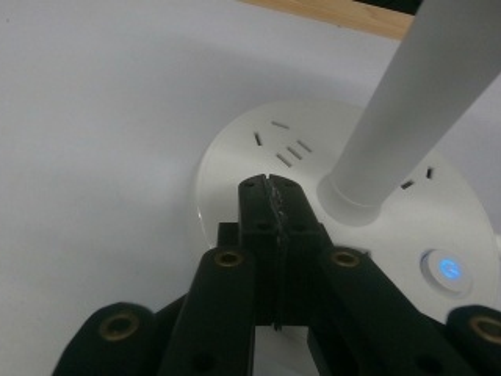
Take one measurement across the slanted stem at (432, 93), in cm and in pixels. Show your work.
Physical size: about 2.3 cm
Opposite edges: (392, 58), (460, 118)
Apparent size = sqrt((460 - 392)^2 + (118 - 58)^2) = 91 px
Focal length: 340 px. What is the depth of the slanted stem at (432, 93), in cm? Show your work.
Depth = focal length * physical size / apparent size = 340 * 2.3 / 91 = 8.6 cm
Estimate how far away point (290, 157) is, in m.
0.14
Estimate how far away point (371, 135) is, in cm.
9.8
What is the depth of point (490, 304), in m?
0.11
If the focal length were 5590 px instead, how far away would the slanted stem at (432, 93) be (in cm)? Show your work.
Depth = focal length * physical size / apparent size = 5590 * 2.3 / 91 = 141.3 cm
